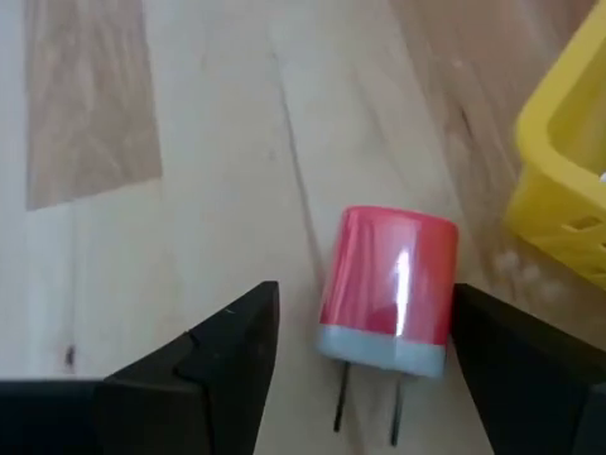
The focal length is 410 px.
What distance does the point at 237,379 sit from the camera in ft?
0.243

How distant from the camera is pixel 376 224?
0.307 feet

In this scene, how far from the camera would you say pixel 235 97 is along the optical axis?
5.47 inches

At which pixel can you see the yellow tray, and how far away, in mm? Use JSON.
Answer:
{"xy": [605, 190], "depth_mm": 61}

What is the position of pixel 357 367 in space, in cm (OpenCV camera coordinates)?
(1.5, 3.7, 10.9)

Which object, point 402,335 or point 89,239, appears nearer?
point 402,335

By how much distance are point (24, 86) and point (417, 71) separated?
13.9 centimetres

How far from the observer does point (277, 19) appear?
146mm

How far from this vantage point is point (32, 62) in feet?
0.511

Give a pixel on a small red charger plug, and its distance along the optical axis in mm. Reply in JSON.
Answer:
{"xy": [389, 291], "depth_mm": 89}

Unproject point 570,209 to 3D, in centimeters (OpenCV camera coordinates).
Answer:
(5.0, -0.3, 7.3)

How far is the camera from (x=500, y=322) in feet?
0.256

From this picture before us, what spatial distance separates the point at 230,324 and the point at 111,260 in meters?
0.066

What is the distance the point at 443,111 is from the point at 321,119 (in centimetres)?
3.9

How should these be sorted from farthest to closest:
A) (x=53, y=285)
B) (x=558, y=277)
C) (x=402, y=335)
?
(x=53, y=285) → (x=558, y=277) → (x=402, y=335)

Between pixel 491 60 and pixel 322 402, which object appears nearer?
pixel 322 402

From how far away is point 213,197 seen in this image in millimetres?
130

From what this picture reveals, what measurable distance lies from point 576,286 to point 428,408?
52 mm

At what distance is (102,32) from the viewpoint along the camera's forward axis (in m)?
0.155
